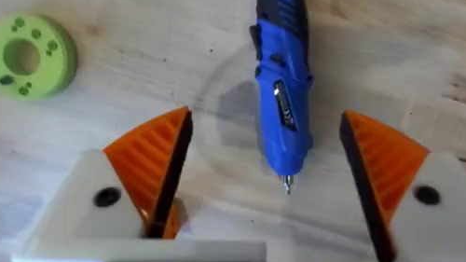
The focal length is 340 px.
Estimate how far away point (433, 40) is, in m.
0.344
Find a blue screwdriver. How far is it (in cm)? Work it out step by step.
Pixel: (279, 32)
Edges: (257, 80), (312, 76)
Apparent size = √((312 − 257)² + (80 − 76)²) = 55 px
True size ≈ 5.2 cm
Depth = focal length × true size / apparent size = 340 × 5.2 / 55 = 32.1 cm
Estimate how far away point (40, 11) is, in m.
0.350
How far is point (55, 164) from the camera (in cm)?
37.4
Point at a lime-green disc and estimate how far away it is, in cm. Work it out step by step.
Pixel: (28, 58)
Edges: (28, 15), (28, 98)
Apparent size = 98 − 15 = 83 px
True size ≈ 8.2 cm
Depth = focal length × true size / apparent size = 340 × 8.2 / 83 = 33.6 cm
